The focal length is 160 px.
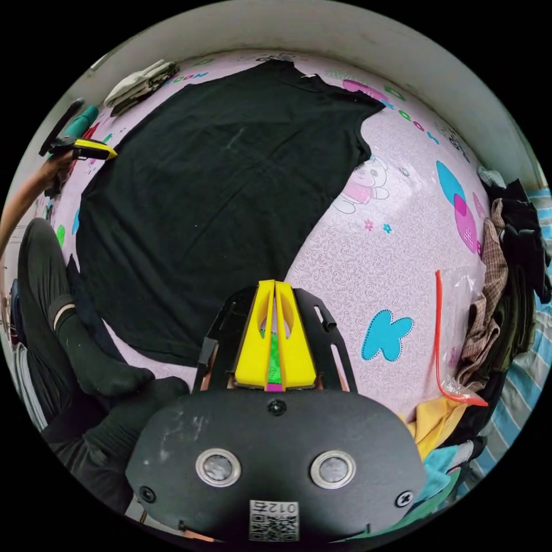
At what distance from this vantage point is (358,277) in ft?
0.667

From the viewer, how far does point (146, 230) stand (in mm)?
197

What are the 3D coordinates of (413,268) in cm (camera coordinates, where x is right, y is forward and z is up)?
(21.9, 20.5, 1.9)

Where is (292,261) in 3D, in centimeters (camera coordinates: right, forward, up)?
(2.0, 20.2, 2.3)

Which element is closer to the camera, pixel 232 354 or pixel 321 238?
pixel 232 354

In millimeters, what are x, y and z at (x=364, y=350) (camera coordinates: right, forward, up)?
(128, 203, -102)

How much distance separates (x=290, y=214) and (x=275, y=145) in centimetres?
12.1

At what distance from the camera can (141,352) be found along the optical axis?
0.198m

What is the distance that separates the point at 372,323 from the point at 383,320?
0.020 metres

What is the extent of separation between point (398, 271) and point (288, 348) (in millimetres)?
226

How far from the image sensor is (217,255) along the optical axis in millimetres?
199

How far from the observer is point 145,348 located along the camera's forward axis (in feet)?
0.647

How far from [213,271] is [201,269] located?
0.018 metres

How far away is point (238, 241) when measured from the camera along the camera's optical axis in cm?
19.9

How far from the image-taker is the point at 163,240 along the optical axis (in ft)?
0.648

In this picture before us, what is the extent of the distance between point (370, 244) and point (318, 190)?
0.104 meters

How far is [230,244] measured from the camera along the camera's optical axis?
19.9cm

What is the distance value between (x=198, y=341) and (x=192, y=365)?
4.5cm

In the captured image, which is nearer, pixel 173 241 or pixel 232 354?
pixel 232 354

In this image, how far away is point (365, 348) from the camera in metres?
0.203
